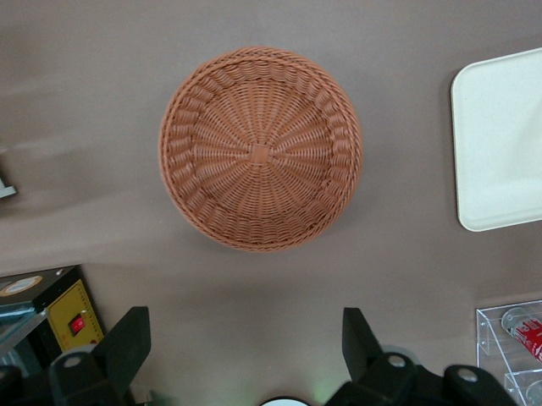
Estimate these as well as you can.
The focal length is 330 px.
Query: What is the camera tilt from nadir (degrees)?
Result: 16
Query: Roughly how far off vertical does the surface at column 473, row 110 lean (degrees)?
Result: 90
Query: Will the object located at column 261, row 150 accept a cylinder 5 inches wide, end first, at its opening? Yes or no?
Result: yes
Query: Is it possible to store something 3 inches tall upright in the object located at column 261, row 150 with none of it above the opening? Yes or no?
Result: no
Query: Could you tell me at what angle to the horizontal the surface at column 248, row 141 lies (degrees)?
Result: 1
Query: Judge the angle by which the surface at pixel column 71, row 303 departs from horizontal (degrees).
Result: 88
